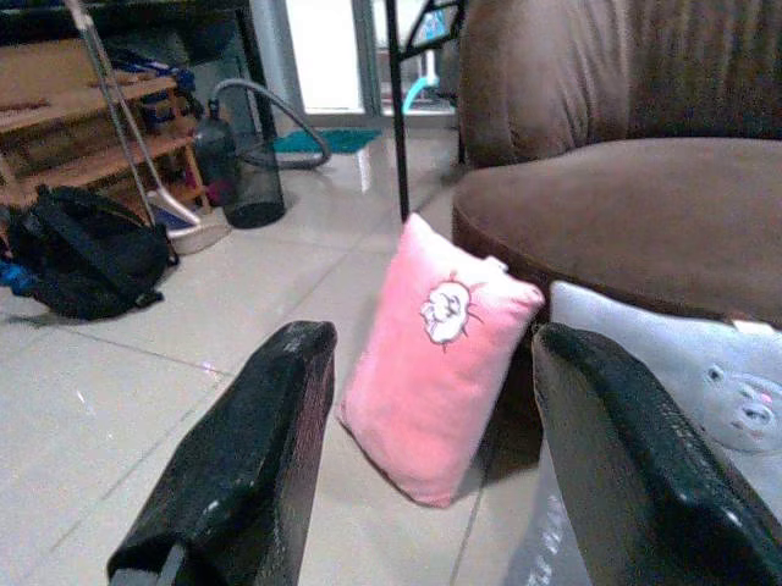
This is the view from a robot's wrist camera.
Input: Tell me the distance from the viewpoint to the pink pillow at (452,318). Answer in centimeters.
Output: Approximately 62.0 centimeters
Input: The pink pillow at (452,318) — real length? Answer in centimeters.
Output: Approximately 33.0 centimeters
